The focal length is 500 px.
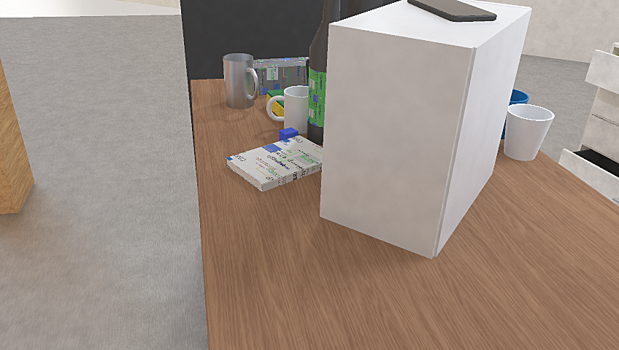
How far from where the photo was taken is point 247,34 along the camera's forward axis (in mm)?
1487

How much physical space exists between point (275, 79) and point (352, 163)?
592 millimetres

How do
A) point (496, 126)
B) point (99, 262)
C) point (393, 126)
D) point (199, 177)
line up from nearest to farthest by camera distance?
point (393, 126)
point (496, 126)
point (199, 177)
point (99, 262)

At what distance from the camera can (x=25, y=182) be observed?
2023 millimetres

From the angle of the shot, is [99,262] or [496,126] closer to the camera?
[496,126]

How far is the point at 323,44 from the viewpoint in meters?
0.903

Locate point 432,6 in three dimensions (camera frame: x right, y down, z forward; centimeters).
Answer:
(17.6, -24.1, 70.9)

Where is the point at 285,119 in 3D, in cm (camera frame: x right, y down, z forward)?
(-5.2, -11.6, 104.6)

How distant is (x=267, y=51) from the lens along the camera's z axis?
1525mm

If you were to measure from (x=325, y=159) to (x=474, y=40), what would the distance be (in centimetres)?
25.9

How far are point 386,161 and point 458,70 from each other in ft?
0.515

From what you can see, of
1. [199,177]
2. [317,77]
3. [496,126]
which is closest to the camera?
[496,126]

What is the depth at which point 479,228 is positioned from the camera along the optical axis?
2.478ft

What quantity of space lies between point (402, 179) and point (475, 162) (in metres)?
0.148

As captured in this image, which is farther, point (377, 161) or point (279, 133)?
point (279, 133)

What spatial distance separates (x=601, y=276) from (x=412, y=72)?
38.1 centimetres

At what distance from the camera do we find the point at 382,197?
69.0cm

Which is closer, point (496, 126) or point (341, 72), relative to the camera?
point (341, 72)

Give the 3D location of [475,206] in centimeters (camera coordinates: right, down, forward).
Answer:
(27.1, 5.2, 80.9)

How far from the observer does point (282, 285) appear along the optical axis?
2.071 feet

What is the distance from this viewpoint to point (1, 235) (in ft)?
5.910

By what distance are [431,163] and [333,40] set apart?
201 millimetres

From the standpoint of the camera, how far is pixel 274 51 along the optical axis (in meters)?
1.530
